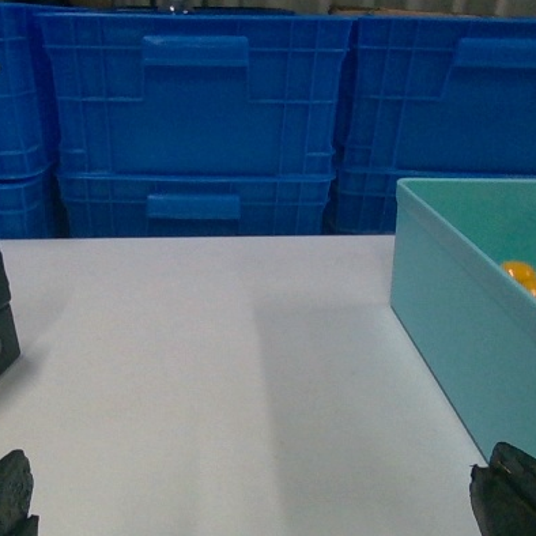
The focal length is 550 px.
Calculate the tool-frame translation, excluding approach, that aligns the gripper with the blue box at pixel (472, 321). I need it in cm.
right by 13.2 / down by 7.5

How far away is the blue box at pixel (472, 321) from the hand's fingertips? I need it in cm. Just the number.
23.7

